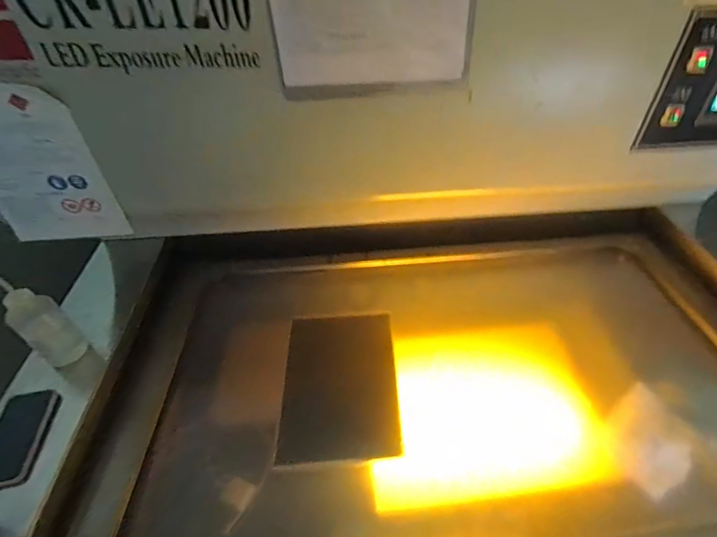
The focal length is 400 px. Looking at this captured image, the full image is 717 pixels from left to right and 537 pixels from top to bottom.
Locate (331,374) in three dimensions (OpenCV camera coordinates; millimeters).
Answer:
(-55, 241, 921)

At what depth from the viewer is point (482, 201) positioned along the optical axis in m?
1.066

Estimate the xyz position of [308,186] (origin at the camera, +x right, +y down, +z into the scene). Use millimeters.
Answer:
(-125, -214, 1075)

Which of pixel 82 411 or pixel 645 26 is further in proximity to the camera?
pixel 82 411

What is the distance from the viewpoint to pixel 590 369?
1.008 meters

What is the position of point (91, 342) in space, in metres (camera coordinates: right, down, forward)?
(-0.498, 0.140, 0.817)

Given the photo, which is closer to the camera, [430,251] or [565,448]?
[565,448]

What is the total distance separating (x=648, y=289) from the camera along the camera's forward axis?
978 millimetres

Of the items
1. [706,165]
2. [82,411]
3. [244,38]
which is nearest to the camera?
[244,38]

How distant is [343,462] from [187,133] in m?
0.754

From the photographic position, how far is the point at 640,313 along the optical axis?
0.970 metres

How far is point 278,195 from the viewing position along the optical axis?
1.073 meters

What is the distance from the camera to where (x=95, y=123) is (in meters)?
0.672

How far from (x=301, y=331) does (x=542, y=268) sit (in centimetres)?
68.6

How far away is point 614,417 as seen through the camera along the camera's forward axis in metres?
0.951

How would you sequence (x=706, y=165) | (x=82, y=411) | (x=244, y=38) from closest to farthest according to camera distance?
(x=244, y=38) → (x=82, y=411) → (x=706, y=165)

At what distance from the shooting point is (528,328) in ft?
3.601

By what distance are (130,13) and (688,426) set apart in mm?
1301

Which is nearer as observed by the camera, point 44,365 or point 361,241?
point 44,365

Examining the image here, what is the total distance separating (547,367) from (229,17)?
1.054 metres

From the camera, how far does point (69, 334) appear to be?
2.598ft

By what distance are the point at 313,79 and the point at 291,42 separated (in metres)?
0.067

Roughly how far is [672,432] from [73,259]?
1.393 m
